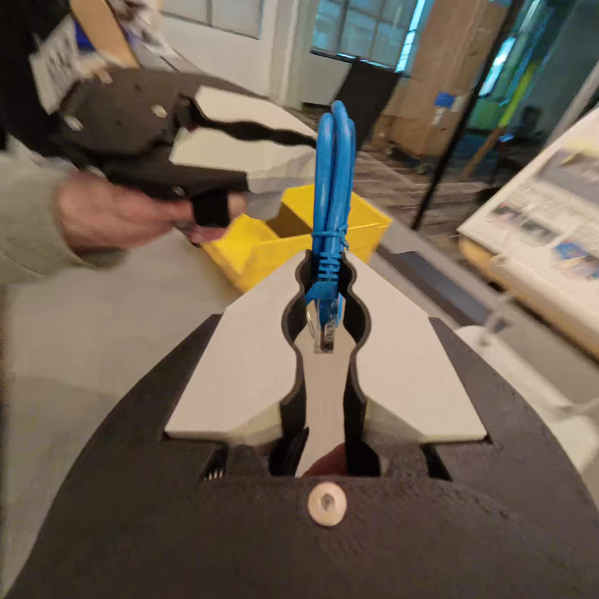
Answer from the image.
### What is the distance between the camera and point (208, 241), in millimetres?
258 mm

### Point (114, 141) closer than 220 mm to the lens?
yes

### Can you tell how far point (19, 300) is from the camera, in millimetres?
413 mm

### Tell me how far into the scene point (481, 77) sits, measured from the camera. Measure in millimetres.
1468 mm

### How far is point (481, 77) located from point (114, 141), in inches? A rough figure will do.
77 in

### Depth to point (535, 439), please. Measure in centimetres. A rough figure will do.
6 cm

